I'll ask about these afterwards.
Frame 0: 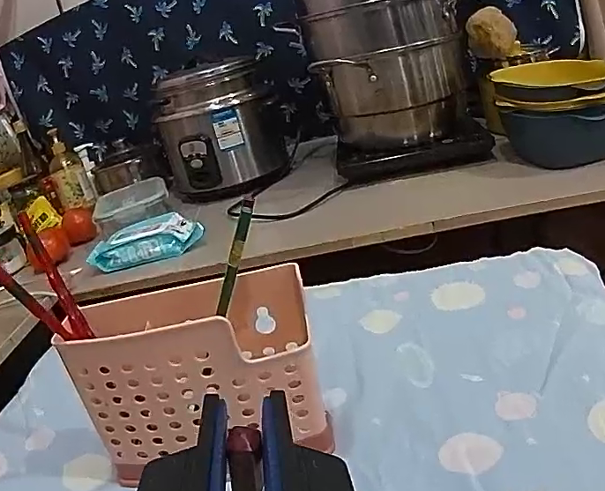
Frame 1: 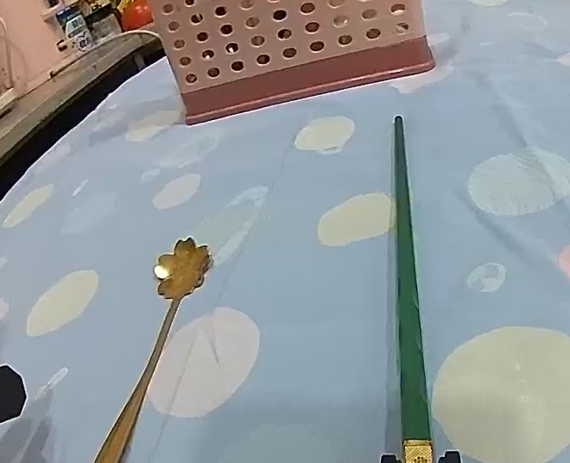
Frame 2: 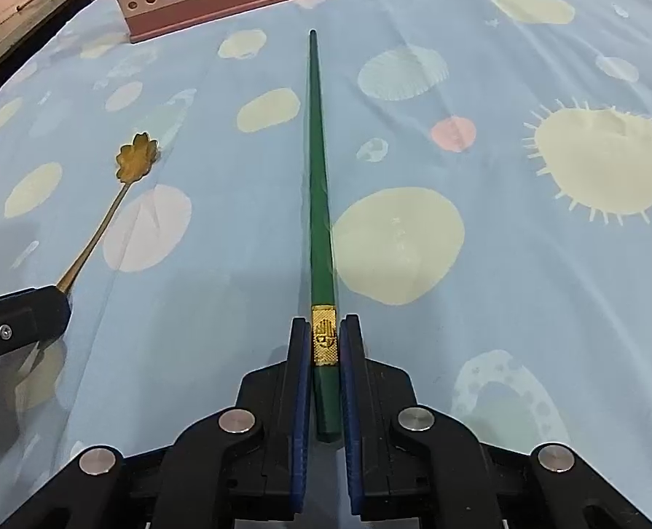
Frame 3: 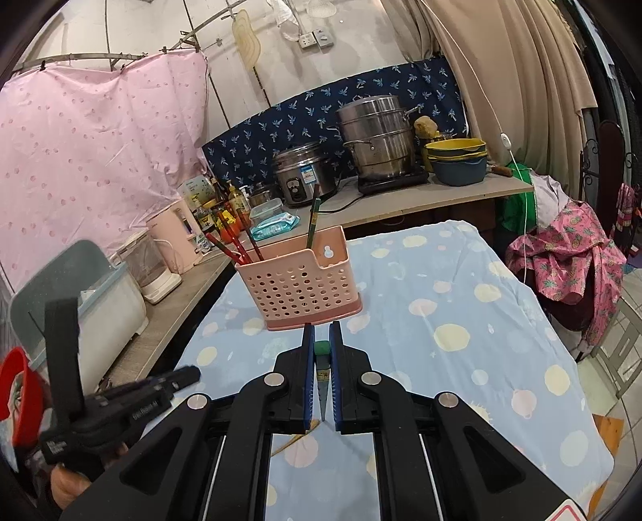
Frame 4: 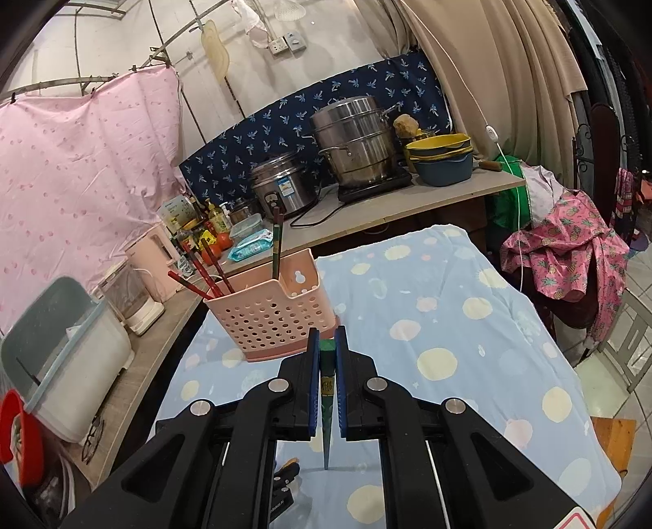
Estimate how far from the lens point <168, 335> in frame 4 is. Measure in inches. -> 21.5 in
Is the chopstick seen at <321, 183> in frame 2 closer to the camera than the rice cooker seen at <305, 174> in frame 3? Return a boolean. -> True
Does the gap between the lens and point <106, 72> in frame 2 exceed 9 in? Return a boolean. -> True
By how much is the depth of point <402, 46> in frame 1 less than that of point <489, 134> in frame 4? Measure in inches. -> 11.0 in
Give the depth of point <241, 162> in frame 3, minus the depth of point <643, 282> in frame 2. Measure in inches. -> 45.8 in
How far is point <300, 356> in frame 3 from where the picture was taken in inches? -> 3.6 in
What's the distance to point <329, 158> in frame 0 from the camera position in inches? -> 46.6 in
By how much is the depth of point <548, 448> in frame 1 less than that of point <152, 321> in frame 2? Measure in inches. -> 1.6 in
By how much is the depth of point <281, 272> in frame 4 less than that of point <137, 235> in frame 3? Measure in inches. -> 8.8 in
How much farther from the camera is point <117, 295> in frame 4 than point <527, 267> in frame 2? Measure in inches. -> 21.7 in
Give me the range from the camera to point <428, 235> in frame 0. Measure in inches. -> 29.9 in
